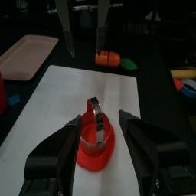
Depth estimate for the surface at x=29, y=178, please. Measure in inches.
2.7in
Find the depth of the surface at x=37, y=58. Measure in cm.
39.8cm
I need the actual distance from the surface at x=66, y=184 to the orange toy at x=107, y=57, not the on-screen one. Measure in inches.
12.1in
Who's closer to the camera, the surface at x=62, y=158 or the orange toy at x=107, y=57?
The surface at x=62, y=158
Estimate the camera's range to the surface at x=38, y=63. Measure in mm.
379mm
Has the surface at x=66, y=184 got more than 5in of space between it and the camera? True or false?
False
